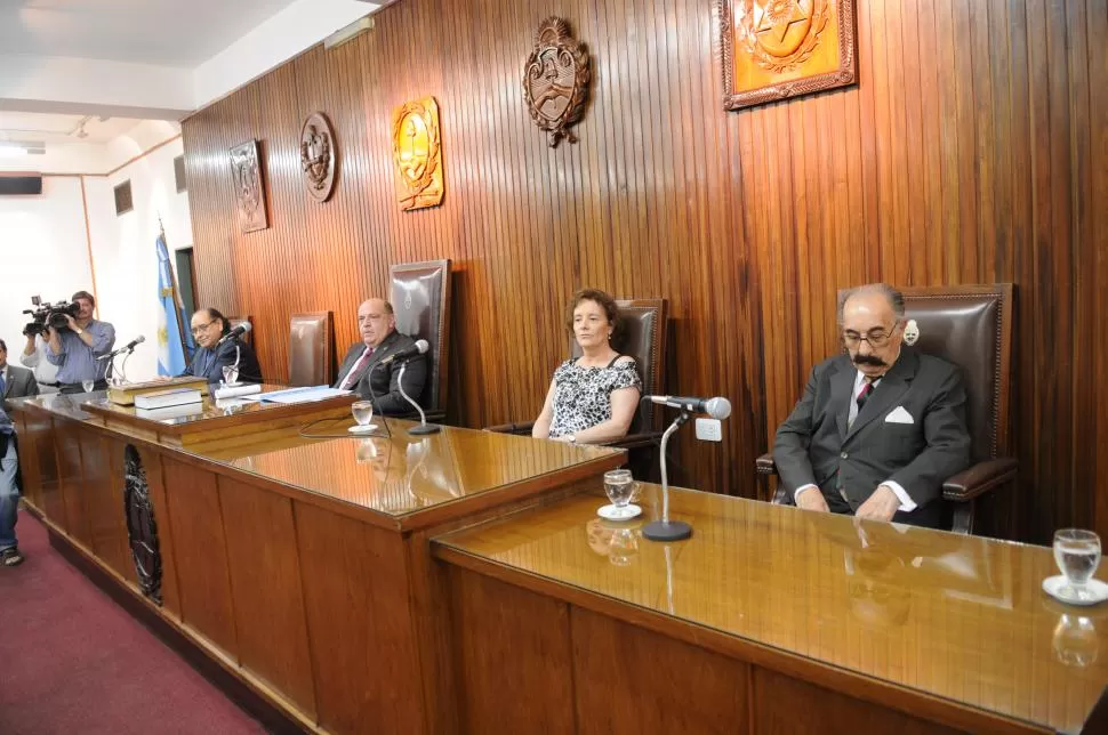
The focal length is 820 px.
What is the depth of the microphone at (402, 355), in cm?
248.0
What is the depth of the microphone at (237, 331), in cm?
371.9
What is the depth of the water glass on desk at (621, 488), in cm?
165.8
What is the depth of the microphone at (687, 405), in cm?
151.9
